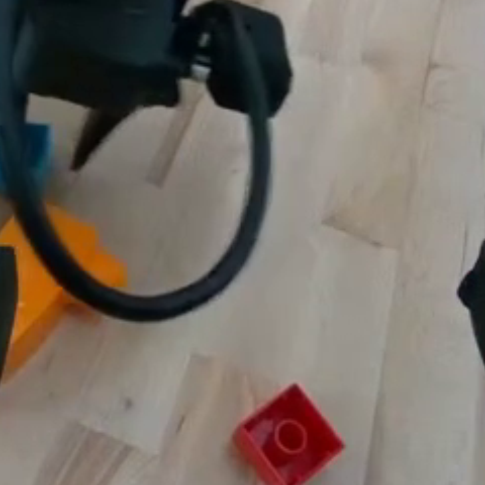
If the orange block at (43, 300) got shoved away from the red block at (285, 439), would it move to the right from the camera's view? no
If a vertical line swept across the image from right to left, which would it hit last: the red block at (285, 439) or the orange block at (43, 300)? the orange block
